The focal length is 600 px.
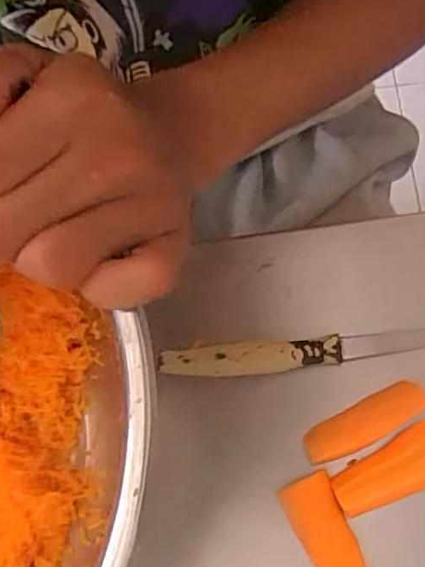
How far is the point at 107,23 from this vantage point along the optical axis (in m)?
0.35

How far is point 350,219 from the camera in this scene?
1.402 ft

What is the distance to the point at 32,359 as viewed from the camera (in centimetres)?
31.0

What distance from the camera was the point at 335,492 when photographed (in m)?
0.29

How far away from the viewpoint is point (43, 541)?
0.30 metres

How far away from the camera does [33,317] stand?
30.9cm

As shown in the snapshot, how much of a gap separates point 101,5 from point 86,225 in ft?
0.59

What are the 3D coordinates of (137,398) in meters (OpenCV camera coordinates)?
(-0.025, 0.041, 0.211)

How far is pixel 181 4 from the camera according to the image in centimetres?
36.2

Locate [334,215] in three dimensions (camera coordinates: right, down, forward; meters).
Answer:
(0.089, -0.046, 0.428)

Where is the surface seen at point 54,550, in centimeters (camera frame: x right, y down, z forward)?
(-7.7, 13.4, 29.8)

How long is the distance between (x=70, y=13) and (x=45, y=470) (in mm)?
234

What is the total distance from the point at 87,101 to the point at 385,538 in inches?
55.19

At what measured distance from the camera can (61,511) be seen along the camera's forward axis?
0.30 m

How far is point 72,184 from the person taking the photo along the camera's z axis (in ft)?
0.70
